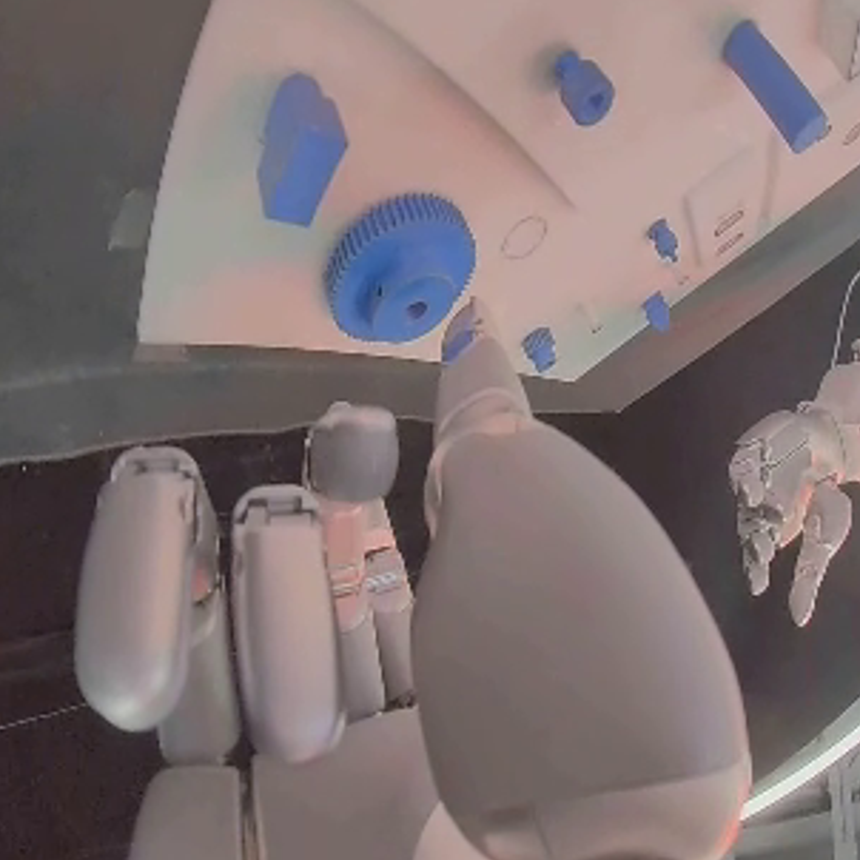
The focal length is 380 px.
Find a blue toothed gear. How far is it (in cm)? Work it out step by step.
Pixel: (400, 271)
Edges: (342, 328), (459, 211)
Size in pixels = sqrt((459 - 342)^2 + (328 - 211)^2) = 165 px
True size: about 5.6 cm
Depth = focal length * true size / size in pixels = 380 * 5.6 / 165 = 12.9 cm
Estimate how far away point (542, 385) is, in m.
0.377
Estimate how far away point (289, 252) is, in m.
0.116
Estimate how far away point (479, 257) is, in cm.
16.6
